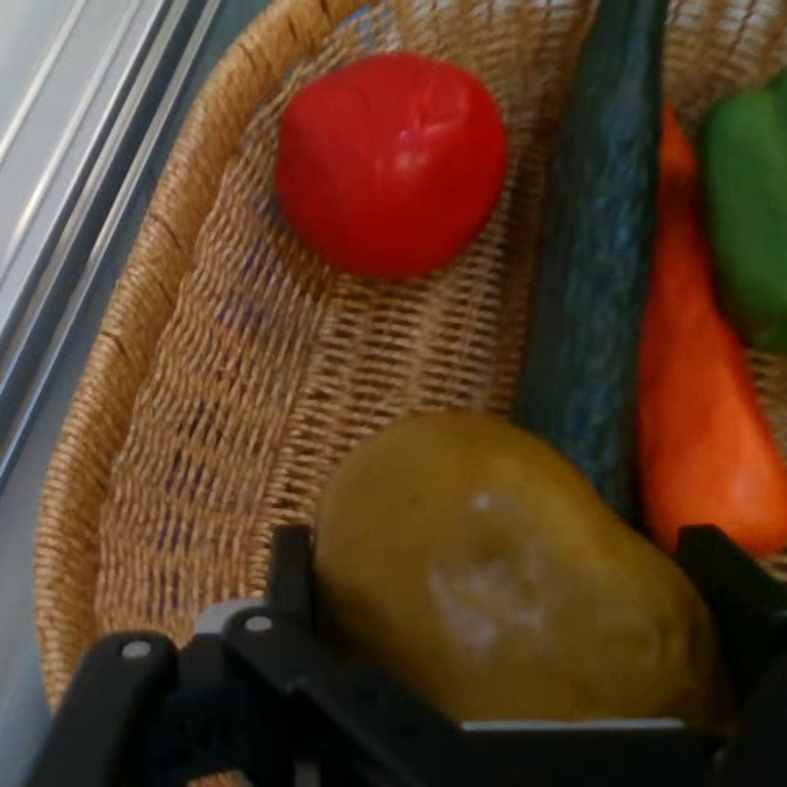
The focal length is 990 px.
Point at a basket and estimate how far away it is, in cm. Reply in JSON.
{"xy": [248, 361], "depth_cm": 35.3}
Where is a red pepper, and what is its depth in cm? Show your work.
Position in the image: (394, 148)
Edges: (276, 165), (505, 165)
Span in pixels = 505 - 276 = 229 px
True span ≈ 7.8 cm
Depth = focal length × true span / span in pixels = 990 × 7.8 / 229 = 33.7 cm
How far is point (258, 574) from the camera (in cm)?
33.5
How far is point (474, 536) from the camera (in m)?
0.15
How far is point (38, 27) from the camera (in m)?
0.47
